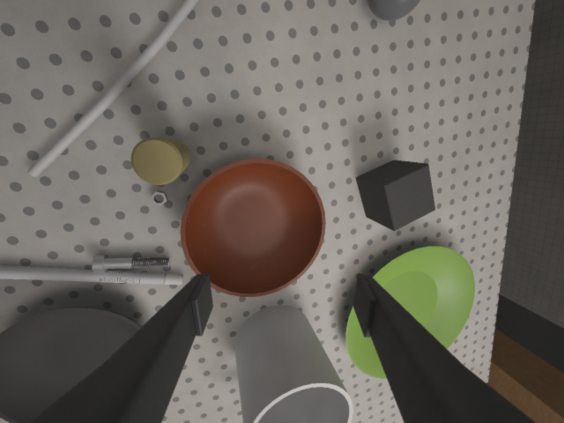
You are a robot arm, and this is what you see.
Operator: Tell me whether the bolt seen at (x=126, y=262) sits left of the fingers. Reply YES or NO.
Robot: YES.
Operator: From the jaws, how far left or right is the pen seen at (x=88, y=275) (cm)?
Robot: 14cm left, approximately.
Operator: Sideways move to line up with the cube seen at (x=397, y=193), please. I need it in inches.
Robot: Maybe 3in right.
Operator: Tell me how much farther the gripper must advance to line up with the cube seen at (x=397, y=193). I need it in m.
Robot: 0.10m more.
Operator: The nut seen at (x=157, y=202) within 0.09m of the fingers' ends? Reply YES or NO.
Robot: NO.
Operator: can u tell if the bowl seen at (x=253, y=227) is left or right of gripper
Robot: Easy: left.
